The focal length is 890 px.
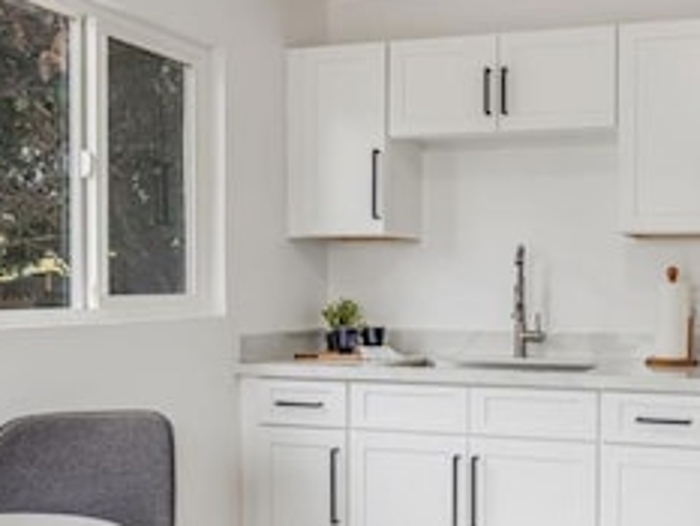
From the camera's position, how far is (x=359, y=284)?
3.94 m

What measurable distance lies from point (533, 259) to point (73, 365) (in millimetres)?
1681

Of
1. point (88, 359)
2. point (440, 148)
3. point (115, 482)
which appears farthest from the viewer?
point (440, 148)

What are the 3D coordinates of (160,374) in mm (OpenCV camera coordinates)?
(-568, 361, 3135)

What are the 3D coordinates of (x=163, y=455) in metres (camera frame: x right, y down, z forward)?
(-0.43, 0.48, 2.42)

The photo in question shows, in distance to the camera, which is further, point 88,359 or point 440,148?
point 440,148

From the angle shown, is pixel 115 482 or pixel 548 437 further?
pixel 548 437

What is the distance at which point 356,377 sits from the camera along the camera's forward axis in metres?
3.22

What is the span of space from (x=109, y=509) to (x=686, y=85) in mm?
2178

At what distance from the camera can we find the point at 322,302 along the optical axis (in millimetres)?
3968

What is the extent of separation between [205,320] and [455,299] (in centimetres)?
99

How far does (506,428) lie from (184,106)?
159 centimetres

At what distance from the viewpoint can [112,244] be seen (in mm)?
3067

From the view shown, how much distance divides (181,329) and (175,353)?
0.27 feet

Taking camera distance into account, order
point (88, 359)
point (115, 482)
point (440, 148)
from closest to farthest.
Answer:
point (115, 482) < point (88, 359) < point (440, 148)

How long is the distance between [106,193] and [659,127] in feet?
5.93

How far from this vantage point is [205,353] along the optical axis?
3.33 m

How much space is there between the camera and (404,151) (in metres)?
3.62

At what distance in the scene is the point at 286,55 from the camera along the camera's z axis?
3.74 meters

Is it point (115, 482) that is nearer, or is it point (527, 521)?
point (115, 482)

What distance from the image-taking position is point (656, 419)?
2.70 m

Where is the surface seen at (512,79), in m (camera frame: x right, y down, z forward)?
(0.61, -0.68, 3.25)

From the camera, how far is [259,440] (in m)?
3.44
